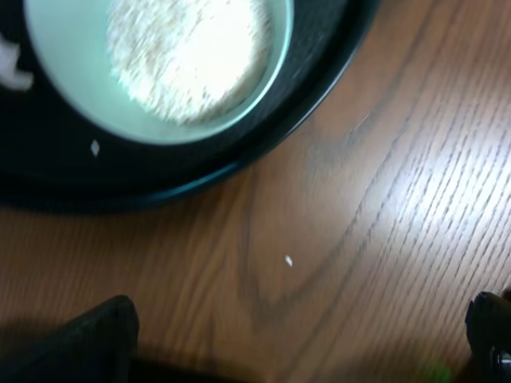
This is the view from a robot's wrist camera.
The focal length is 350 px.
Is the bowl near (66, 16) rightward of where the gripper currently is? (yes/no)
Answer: no
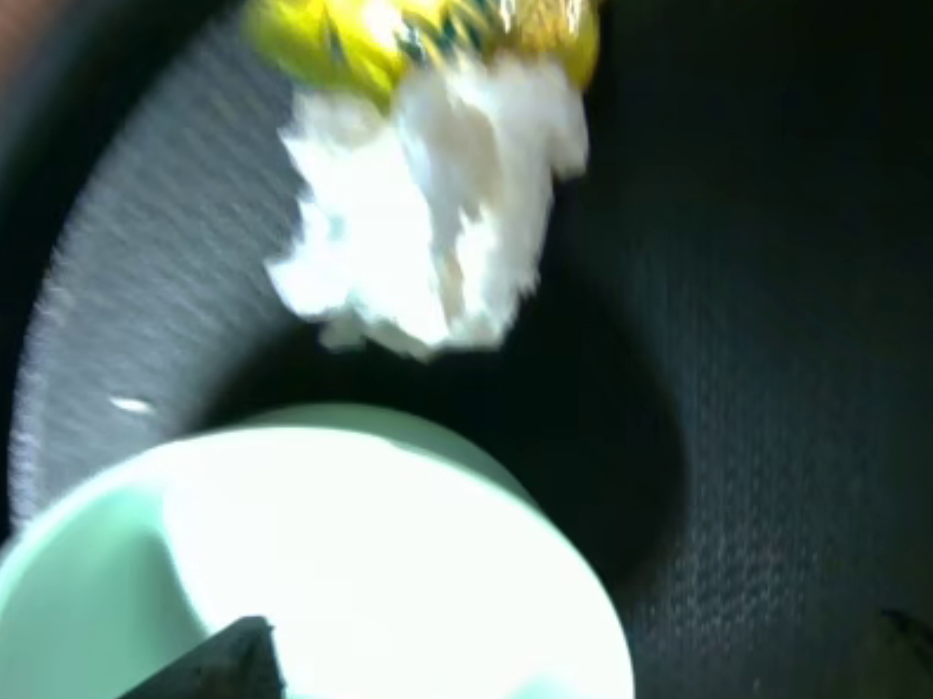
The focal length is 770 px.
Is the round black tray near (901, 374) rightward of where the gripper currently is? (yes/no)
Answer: yes
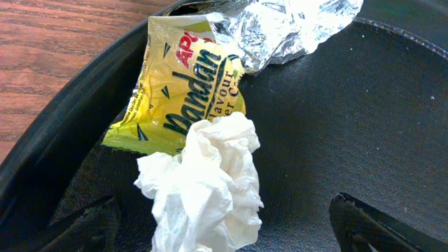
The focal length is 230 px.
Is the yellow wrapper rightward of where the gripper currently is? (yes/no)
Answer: no
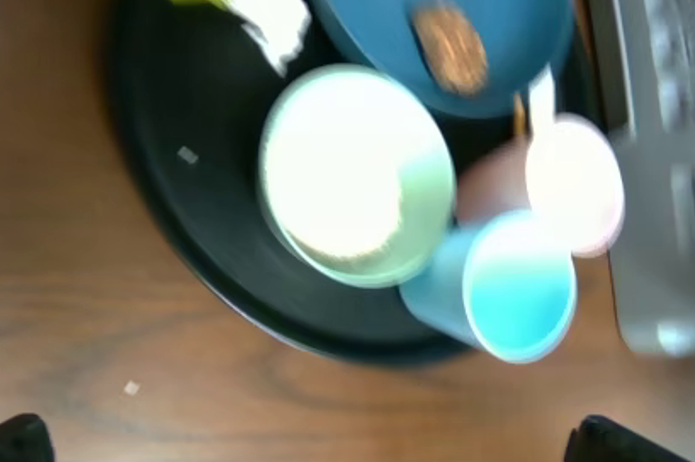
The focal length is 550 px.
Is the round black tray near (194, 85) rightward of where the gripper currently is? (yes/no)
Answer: no
